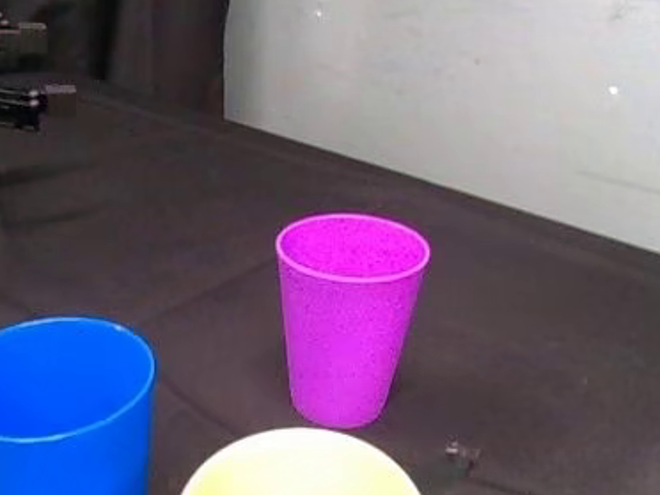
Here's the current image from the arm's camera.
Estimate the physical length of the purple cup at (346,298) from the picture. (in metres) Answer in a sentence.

Along its longest axis, the purple cup at (346,298) measures 0.095 metres.

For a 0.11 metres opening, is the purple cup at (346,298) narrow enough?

yes

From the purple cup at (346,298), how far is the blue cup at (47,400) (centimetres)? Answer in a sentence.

Taking depth into account, the purple cup at (346,298) and the blue cup at (47,400) are 11.6 centimetres apart.

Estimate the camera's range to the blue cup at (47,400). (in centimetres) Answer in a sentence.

Along the camera's viewing axis, the blue cup at (47,400) is 24.9 centimetres out.

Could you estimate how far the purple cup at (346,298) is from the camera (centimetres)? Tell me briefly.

The purple cup at (346,298) sits 26.6 centimetres from the camera.

